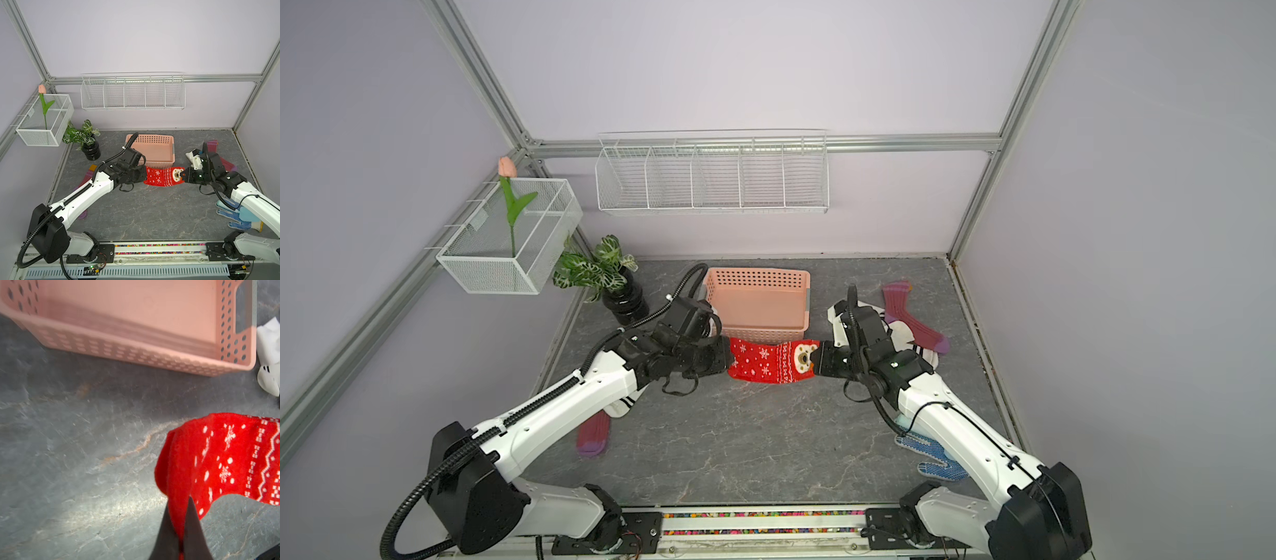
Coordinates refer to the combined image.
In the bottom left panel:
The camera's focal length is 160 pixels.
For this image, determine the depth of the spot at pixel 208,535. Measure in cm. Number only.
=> 28.2
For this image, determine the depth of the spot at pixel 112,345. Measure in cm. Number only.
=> 18.7
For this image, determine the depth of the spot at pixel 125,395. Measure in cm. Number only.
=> 25.0
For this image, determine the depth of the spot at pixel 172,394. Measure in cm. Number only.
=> 26.7
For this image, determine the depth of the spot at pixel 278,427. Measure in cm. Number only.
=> 12.6
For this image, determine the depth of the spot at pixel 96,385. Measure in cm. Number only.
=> 24.3
